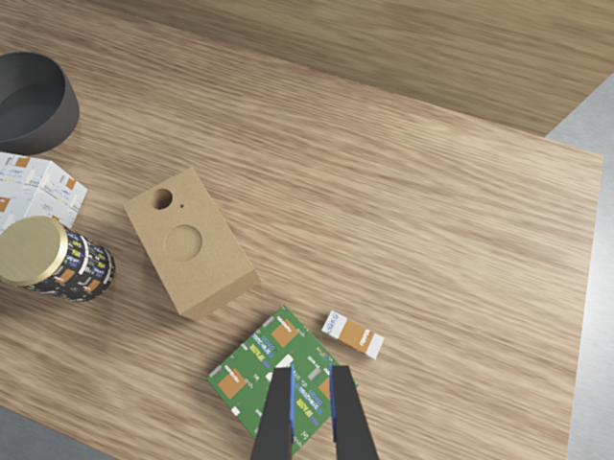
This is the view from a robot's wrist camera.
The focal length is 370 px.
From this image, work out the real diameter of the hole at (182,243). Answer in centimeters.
4.3 cm

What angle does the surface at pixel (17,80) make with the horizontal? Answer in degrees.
74°

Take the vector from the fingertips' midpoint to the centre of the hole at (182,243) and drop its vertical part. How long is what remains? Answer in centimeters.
18.9 cm

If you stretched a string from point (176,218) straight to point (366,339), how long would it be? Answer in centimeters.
25.9 cm

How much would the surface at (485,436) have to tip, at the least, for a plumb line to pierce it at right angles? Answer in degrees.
0°

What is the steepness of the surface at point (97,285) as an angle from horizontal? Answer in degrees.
90°

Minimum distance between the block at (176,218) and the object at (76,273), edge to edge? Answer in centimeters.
5.3 cm

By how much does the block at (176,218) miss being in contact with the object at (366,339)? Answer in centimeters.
9.3 cm

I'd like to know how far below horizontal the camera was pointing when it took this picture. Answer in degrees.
70°

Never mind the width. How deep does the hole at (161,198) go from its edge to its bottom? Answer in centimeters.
3.0 cm

